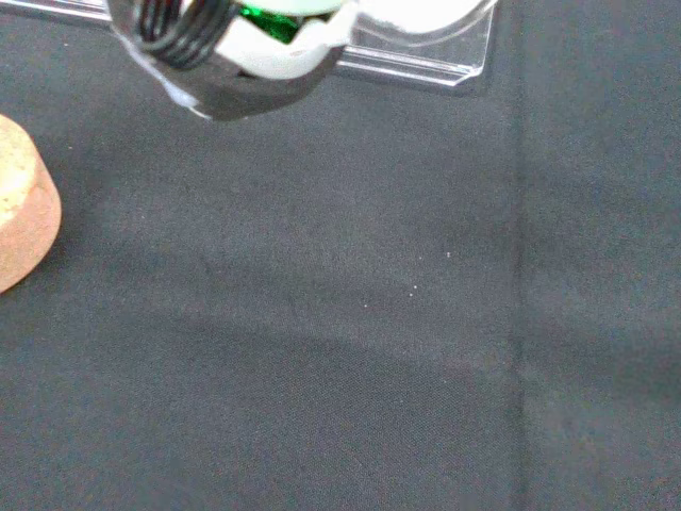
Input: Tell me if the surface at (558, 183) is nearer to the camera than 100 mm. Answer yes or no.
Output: no
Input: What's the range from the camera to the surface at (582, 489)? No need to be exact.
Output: 21 cm
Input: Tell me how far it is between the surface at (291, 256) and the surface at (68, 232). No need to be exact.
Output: 9 cm
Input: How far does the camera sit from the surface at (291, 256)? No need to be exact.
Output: 26 cm
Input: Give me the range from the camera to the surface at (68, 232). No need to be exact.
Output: 26 cm
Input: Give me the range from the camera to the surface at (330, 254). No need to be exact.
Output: 26 cm
